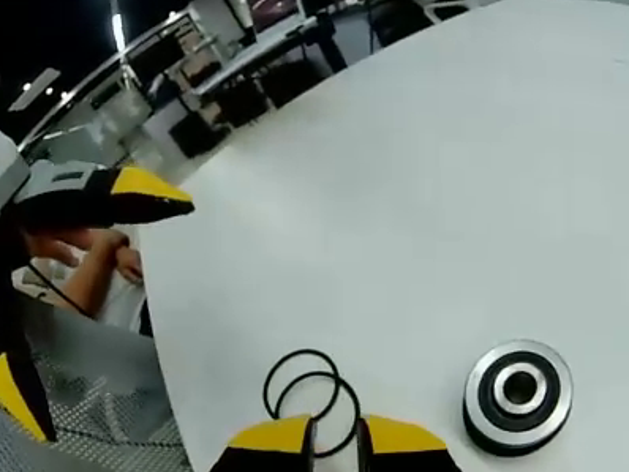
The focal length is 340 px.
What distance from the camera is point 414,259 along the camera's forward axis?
0.607 ft

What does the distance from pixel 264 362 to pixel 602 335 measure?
0.176 meters

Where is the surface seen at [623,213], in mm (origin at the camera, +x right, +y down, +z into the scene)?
(177, -16, 131)

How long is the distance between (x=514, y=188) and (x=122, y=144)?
519.6cm

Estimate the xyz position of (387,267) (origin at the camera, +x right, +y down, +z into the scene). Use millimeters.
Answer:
(42, 18, 190)

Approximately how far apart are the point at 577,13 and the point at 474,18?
9.73 inches

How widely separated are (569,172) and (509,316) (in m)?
0.119

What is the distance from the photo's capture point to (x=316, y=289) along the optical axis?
0.668ft

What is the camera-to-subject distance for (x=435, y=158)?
247mm

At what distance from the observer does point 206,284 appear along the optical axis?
26.3cm

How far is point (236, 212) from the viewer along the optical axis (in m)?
0.329

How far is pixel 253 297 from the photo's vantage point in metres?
0.224

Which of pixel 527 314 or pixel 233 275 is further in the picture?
pixel 233 275

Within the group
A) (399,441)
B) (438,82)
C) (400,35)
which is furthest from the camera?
(400,35)

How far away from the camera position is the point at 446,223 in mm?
193

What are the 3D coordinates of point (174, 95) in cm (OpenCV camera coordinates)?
(-146.6, -146.4, 305.2)

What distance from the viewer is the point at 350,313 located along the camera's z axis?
179 mm

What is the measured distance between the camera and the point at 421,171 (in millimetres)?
243

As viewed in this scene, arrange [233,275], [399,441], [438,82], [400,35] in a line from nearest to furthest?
[399,441] < [233,275] < [438,82] < [400,35]

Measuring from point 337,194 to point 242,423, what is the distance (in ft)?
0.605

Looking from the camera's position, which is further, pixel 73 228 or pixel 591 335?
pixel 73 228

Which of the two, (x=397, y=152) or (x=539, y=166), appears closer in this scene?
(x=539, y=166)

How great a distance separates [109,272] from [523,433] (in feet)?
2.617
